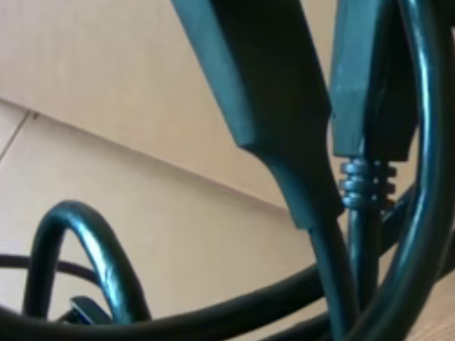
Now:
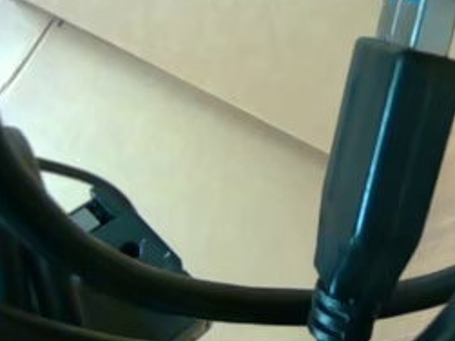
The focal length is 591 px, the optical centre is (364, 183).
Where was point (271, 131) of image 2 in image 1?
[249, 200]
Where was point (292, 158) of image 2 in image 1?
[273, 225]
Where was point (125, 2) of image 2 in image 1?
[98, 90]
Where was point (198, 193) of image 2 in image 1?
[182, 268]
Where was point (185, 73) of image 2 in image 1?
[161, 152]
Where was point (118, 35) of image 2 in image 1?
[93, 122]
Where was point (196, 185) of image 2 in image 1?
[180, 261]
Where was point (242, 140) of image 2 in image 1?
[221, 212]
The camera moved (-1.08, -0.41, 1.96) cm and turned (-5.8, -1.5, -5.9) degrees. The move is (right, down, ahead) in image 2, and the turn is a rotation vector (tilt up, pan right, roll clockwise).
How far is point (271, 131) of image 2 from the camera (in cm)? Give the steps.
Same point in image 1: (249, 200)
Lens distortion: small
With the camera's turn undone = (249, 200) rotated by (5.8, 1.5, 5.9) degrees = (267, 129)
Shift in x = 267 − 271 = -4 px, too small to triangulate
Depth by eye ≈ 114.7 cm
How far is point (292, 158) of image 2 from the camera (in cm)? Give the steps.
Same point in image 1: (273, 225)
Lens distortion: small
With the camera's turn undone = (273, 225) rotated by (5.8, 1.5, 5.9) degrees = (288, 156)
Shift in x = 288 − 292 = -4 px, too small to triangulate
Depth by eye ≈ 115.7 cm
